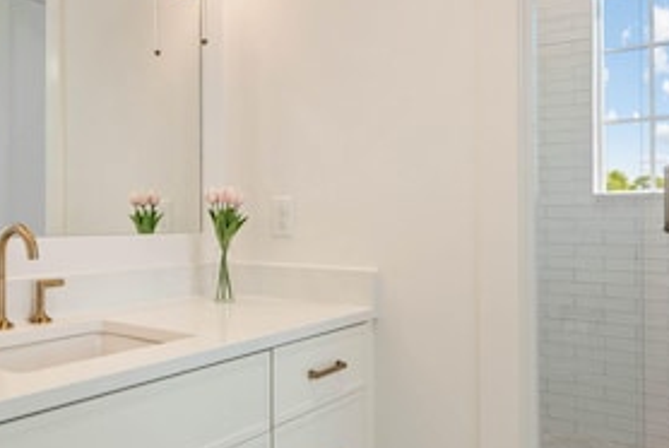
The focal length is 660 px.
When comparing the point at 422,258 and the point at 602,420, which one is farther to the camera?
the point at 602,420

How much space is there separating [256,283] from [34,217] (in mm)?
716

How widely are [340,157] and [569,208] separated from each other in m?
1.62

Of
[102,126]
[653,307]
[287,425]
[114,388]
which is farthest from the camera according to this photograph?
[653,307]

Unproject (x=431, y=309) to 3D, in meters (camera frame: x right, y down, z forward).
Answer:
(0.23, 0.22, 1.77)

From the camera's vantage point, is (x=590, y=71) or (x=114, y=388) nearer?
(x=114, y=388)

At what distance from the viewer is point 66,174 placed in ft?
5.35

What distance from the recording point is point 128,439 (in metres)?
1.04

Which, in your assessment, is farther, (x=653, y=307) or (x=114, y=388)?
(x=653, y=307)

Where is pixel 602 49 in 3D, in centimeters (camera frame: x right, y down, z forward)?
(111, -76, 314)

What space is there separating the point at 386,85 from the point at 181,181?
0.68 meters

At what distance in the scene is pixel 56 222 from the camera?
1.59 m

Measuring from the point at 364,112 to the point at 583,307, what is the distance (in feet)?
5.62

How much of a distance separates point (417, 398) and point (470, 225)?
1.54 feet

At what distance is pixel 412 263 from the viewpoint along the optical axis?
180cm

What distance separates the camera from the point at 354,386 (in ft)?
5.76

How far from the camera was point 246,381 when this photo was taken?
4.36ft

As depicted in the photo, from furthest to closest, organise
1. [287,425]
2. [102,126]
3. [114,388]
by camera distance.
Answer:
[102,126]
[287,425]
[114,388]

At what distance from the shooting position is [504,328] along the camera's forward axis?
66.0 inches

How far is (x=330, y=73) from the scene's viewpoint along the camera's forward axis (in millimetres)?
1923

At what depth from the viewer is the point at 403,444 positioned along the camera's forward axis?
5.93 feet

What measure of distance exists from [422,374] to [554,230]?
1643 mm

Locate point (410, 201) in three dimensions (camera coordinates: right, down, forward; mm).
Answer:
(179, -61, 1804)
